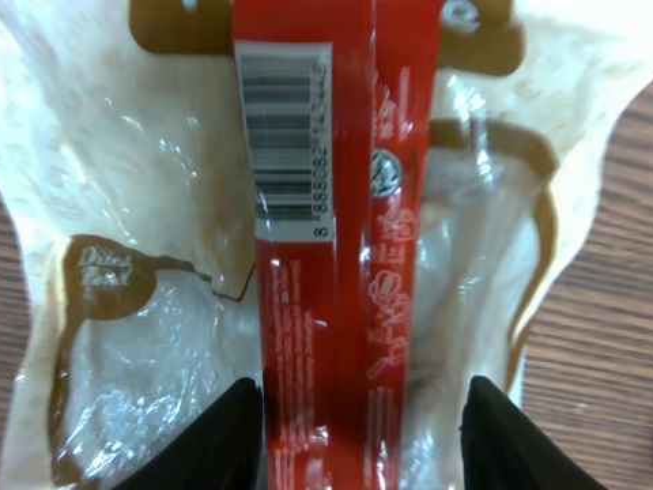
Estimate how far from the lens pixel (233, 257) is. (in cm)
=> around 9.4 cm
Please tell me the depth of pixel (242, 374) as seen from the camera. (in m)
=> around 0.103 m
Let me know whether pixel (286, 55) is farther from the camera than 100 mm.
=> no
